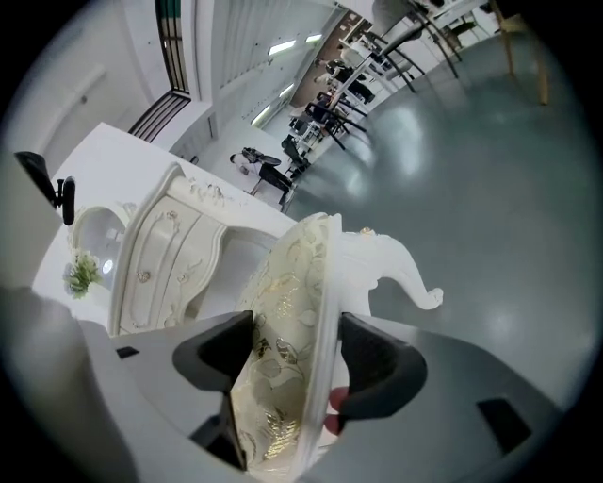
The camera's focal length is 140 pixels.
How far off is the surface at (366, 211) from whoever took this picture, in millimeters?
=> about 794 millimeters
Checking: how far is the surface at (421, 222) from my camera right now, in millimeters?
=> about 467 millimeters
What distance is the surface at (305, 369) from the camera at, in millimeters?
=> about 76 millimeters
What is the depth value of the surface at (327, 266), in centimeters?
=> about 10.4 centimeters
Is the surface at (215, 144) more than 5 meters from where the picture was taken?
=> no
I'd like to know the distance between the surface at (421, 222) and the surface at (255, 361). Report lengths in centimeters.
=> about 66.7 centimeters
